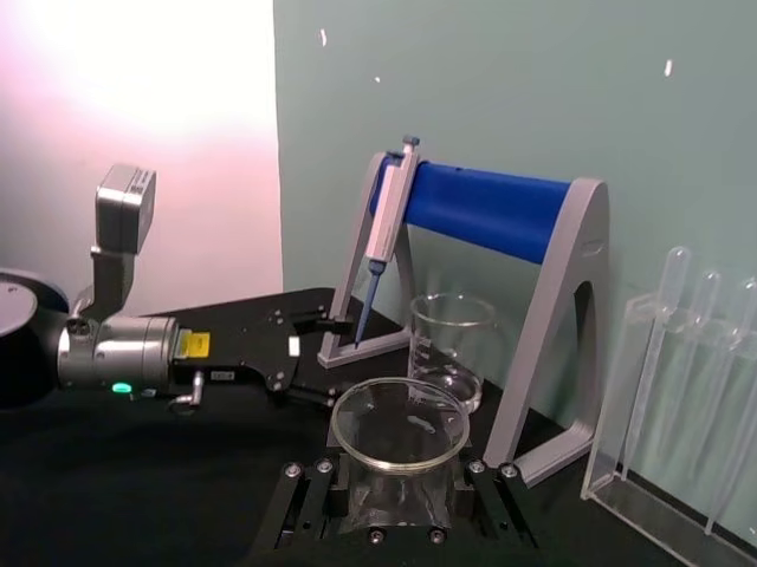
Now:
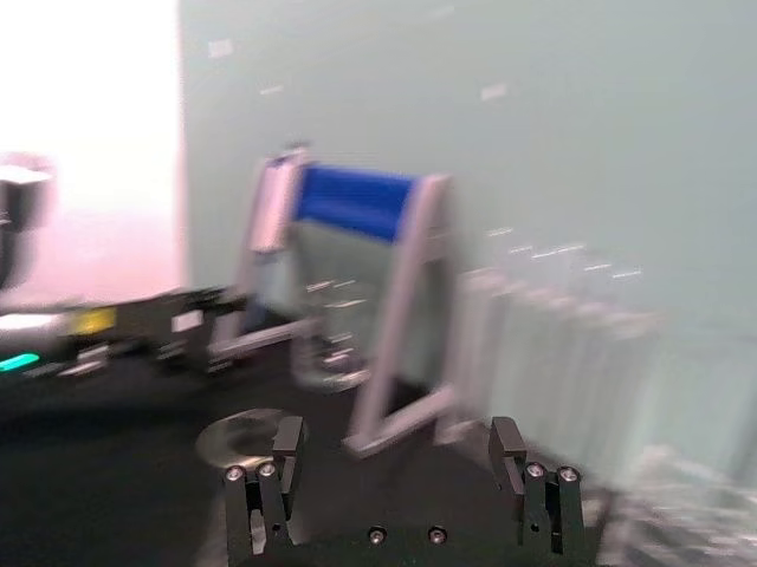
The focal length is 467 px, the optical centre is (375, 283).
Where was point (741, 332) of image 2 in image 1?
out of view
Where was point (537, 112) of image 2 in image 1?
[744, 91]
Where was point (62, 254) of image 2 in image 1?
[176, 248]
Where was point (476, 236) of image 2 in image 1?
[635, 250]
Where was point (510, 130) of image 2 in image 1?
[697, 117]
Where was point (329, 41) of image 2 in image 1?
[452, 19]
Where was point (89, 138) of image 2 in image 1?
[201, 135]
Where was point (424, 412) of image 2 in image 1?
[555, 457]
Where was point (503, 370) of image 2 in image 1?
[665, 417]
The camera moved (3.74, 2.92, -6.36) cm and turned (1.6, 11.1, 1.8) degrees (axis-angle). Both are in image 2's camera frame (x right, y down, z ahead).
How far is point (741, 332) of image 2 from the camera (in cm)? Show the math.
Match in image 1: out of view, so can't triangulate
Estimated depth ≈ 35.6 cm
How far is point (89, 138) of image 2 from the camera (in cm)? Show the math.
Match in image 1: (201, 135)
Lens distortion: small
Without the rotation = (201, 135) rotated by (-1.6, -11.1, -1.8) degrees = (86, 143)
Shift in y = 143 - 138 = 5 px, too small to triangulate
Estimated depth ≈ 96.1 cm
